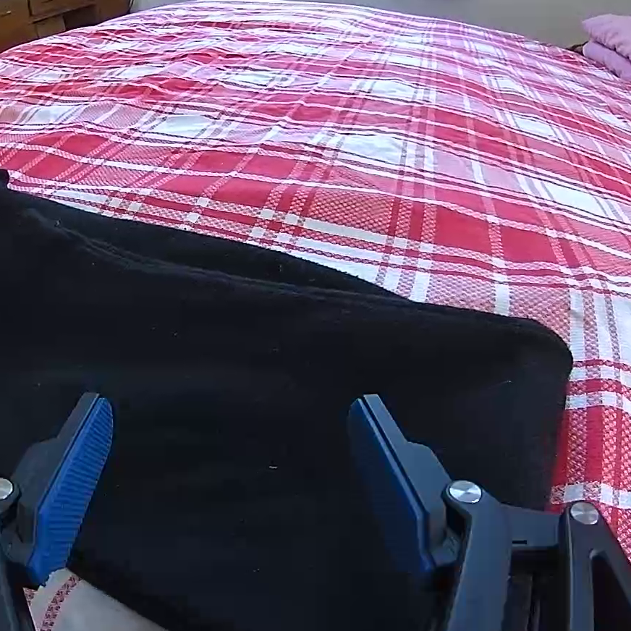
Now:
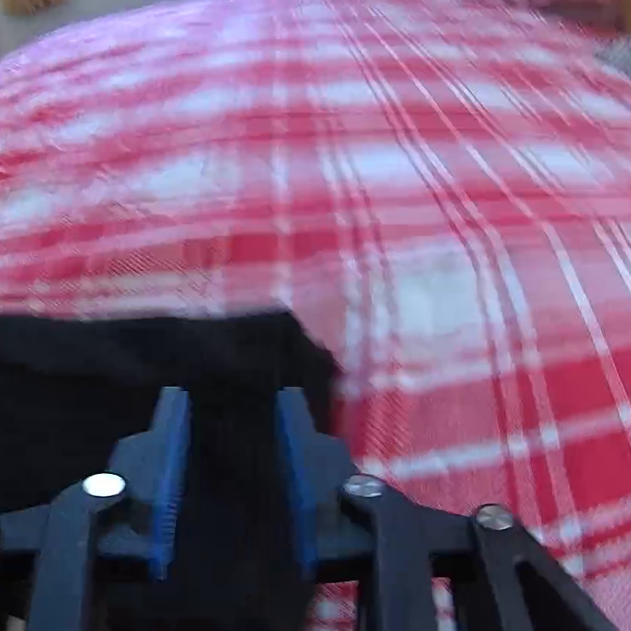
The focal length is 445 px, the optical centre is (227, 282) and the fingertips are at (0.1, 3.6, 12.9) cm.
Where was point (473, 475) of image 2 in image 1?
out of view
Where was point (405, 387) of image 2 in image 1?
[627, 410]
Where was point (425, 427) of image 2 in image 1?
out of view
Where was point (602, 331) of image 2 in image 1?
out of view
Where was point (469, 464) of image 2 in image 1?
out of view
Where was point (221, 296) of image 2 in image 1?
[432, 270]
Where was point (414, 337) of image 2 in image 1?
out of view
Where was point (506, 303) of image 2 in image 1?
out of view
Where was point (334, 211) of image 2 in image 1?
[540, 225]
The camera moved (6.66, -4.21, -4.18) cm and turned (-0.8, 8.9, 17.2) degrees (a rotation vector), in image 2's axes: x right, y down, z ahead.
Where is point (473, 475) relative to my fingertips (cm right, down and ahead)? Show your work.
Match in image 1: out of view, so can't triangulate
Depth by eye ~ 13.8 cm
Right of the camera ~ 9.3 cm
Down from the camera ~ 7.3 cm
From the fingertips = (right, down, depth) - fingertips = (9.3, 7.3, 13.8) - (0.1, 3.6, 12.9) = (9.2, 3.7, 0.9) cm
Would the fingertips close on that exact spot? no
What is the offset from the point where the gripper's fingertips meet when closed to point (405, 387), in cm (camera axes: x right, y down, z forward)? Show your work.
Match in image 1: (627, 410)
Lens distortion: too large to triangulate
Depth by eye ~ 17.7 cm
Right of the camera ~ 7.7 cm
Down from the camera ~ 4.5 cm
From the fingertips = (right, down, depth) - fingertips = (7.7, 4.5, 17.7) - (0.1, 3.6, 12.9) = (7.6, 0.9, 4.8) cm
Would the fingertips close on that exact spot? no
